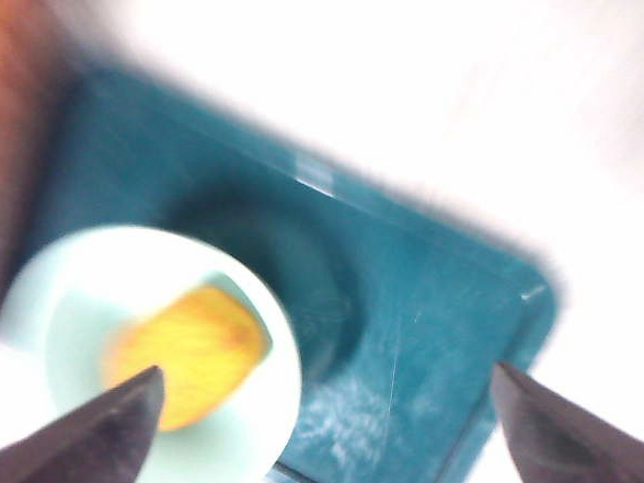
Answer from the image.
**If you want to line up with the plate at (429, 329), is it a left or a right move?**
Should be right.

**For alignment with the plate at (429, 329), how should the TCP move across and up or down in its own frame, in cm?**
The alignment correction needed for the plate at (429, 329) in the gripper frame is 4.8 centimetres right and 4.4 centimetres down.

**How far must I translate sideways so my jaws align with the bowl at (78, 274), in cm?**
Roughly 10.8 centimetres left.

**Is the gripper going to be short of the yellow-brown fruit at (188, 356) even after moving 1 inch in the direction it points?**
Yes.

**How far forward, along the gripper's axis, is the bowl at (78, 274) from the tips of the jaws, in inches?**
I'd say 3.7 inches.

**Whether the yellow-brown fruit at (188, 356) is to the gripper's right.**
No.

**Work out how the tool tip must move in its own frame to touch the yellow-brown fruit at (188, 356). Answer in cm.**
It's 5.9 centimetres left, 4.0 centimetres down and 7.5 centimetres forward in the gripper's frame.

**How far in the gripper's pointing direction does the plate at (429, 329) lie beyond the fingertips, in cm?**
That'd be 10.4 centimetres.

